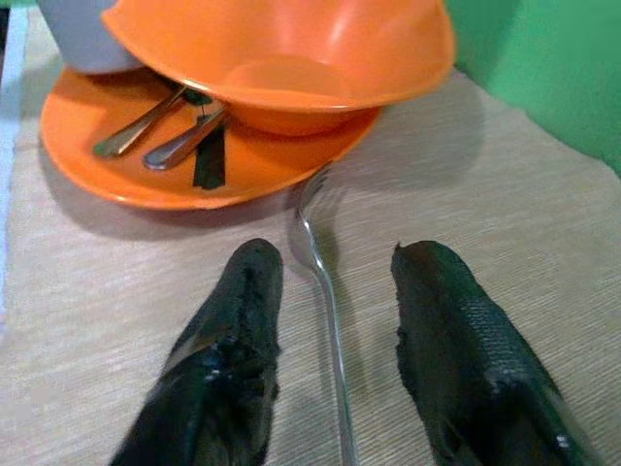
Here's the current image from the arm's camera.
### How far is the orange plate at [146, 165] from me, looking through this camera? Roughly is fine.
around 21 cm

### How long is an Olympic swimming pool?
50 metres

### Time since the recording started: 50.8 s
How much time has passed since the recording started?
50.8 seconds

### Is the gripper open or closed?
The gripper is open.

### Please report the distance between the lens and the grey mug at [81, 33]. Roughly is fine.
around 21 cm

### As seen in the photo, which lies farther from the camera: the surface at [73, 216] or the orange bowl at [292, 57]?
the orange bowl at [292, 57]

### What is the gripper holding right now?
It isn't holding anything.

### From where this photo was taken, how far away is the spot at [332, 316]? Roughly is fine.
around 16 cm

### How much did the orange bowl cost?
I can't tell the bowl's price from a photo.

